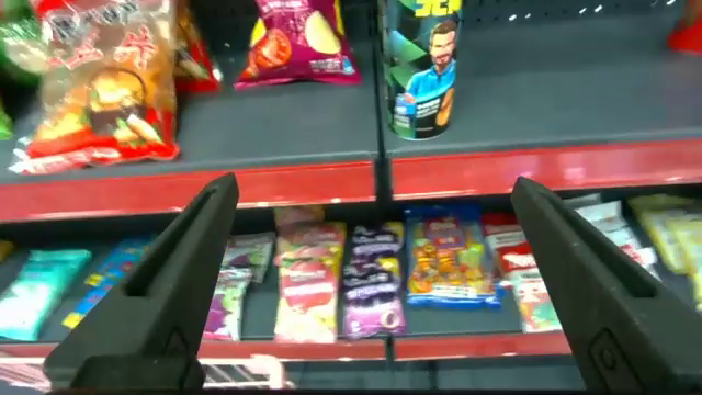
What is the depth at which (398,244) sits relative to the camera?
2.488 feet

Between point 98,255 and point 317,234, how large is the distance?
60.4cm

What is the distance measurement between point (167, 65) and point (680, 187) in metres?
1.03

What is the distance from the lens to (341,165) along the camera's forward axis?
0.35 metres

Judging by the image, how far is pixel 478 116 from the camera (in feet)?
1.23

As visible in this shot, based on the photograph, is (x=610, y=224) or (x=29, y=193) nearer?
(x=29, y=193)

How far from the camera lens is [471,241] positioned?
728mm

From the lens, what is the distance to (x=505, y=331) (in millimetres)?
633

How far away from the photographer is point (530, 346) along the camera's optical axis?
0.64m

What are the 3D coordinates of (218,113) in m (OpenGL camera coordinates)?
(-0.160, 0.114, -0.442)

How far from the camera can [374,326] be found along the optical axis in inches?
25.45

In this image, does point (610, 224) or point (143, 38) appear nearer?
point (143, 38)

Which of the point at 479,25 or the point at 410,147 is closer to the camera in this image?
the point at 410,147

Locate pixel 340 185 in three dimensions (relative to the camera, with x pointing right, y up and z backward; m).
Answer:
(-0.008, 0.019, -0.355)

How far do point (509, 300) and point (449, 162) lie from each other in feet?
1.45

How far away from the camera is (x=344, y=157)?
13.78 inches

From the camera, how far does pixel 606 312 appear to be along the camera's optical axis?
0.08 metres

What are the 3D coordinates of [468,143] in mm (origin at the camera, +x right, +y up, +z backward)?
(114, 60, -342)

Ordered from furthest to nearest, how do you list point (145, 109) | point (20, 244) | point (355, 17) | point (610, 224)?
point (20, 244)
point (610, 224)
point (355, 17)
point (145, 109)

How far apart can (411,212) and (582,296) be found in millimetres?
705

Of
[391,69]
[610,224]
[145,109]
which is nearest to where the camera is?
[391,69]

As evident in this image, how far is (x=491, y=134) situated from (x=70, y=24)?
498mm

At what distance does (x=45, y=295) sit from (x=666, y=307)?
1.16 m
